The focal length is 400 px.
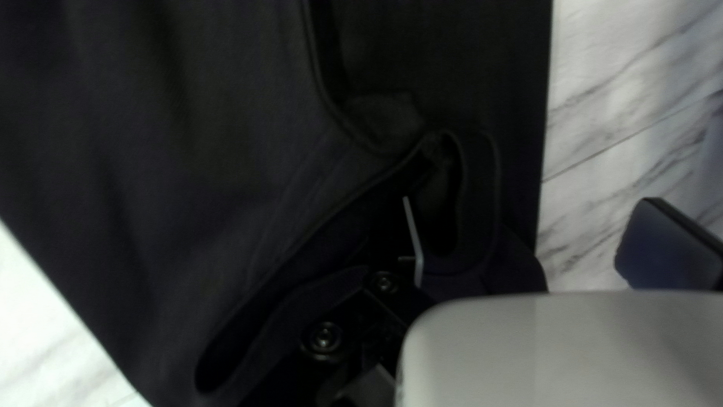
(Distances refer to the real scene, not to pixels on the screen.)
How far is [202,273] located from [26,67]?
86 mm

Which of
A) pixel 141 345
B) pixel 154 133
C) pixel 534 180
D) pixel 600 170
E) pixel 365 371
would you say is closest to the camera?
pixel 365 371

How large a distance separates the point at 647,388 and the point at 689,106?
0.867 feet

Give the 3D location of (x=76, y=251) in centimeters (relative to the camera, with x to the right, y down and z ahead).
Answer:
(-9.4, 1.6, 13.5)

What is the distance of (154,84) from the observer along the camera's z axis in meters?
0.12

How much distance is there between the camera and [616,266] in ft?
0.50

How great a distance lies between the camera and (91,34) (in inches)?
4.33

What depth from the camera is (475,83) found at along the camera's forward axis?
0.17 metres

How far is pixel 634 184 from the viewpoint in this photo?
0.868 ft

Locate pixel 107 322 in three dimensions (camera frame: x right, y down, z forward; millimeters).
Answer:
(-94, 45, 153)

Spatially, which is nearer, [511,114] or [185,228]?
[185,228]

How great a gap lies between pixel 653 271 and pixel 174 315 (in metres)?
0.18

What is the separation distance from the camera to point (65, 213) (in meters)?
0.13

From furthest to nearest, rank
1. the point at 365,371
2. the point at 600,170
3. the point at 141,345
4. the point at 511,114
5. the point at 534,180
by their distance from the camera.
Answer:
the point at 600,170, the point at 534,180, the point at 511,114, the point at 141,345, the point at 365,371

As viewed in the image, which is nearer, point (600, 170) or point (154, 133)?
point (154, 133)

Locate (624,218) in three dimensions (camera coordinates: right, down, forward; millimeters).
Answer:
(191, 9, 280)

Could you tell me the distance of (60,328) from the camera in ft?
0.50

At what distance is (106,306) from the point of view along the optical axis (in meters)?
0.15

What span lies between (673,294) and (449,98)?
110 millimetres

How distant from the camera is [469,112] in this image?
0.566 feet

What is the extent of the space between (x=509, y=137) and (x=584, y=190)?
0.302 ft

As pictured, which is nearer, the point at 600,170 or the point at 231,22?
the point at 231,22

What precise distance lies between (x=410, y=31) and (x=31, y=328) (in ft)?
0.59
